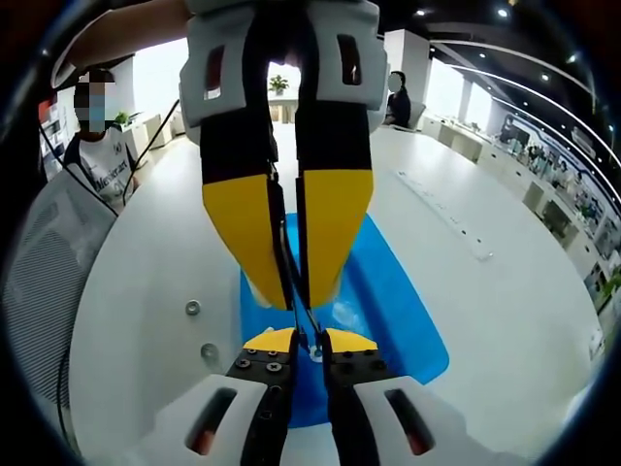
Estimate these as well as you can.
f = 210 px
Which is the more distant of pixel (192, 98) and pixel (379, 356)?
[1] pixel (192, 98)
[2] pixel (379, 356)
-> [2]
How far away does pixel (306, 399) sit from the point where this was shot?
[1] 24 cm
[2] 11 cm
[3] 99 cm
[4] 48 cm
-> [2]
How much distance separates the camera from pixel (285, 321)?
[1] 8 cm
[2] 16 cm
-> [2]
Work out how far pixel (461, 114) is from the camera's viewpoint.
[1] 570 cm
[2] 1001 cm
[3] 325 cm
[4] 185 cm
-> [3]
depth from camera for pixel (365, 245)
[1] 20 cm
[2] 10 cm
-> [1]
